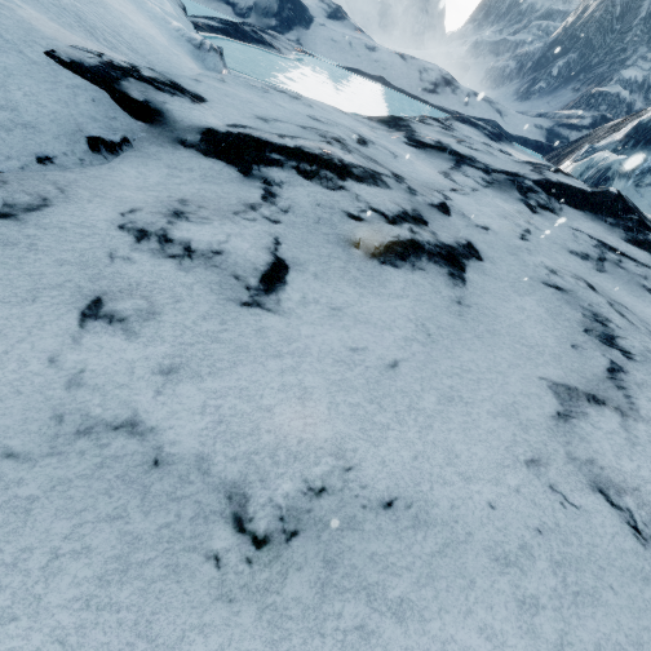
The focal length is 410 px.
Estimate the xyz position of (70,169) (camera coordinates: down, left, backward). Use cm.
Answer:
(-167, 272, -451)

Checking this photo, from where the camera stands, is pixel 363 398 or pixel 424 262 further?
pixel 424 262

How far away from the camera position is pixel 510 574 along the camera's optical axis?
2.56m

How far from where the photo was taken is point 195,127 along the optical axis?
6.30m

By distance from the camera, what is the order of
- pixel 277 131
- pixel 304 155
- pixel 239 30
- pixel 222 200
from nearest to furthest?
pixel 222 200, pixel 304 155, pixel 277 131, pixel 239 30

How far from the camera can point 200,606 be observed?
197cm

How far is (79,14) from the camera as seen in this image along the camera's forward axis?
7.45 meters

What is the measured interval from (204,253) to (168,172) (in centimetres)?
198

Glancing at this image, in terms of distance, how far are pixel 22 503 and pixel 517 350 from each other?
4.72 meters

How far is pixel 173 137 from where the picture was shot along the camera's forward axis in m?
5.92

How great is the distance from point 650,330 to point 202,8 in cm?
4100

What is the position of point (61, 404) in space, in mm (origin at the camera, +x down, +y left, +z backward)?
(457, 1525, -2468)

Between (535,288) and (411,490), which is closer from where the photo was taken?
(411,490)

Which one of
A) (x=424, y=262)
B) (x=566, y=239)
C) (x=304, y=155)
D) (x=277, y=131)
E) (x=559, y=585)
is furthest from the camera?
(x=566, y=239)

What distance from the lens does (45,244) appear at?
346 cm

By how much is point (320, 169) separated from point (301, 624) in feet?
19.0

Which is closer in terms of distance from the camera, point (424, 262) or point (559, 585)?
point (559, 585)

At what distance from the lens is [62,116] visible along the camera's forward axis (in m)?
4.96

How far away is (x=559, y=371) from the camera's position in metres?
4.75

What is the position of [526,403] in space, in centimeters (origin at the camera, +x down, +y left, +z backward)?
(76, -198, -400)

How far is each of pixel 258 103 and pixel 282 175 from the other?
5020 millimetres

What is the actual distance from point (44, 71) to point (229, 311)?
446 centimetres

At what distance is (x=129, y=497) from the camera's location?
223 centimetres
